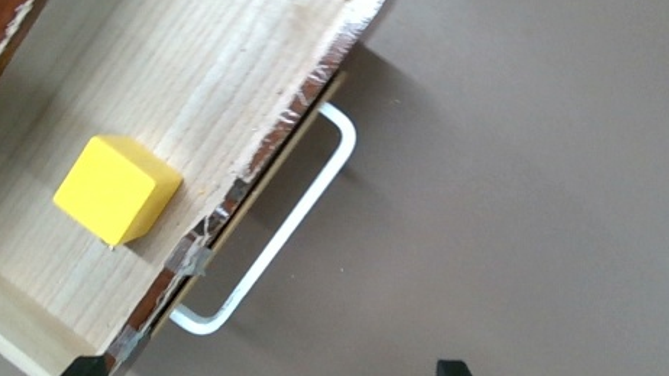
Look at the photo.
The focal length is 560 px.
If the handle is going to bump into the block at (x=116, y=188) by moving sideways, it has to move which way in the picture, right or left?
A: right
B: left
B
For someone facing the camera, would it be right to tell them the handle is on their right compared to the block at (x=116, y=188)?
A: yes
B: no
B
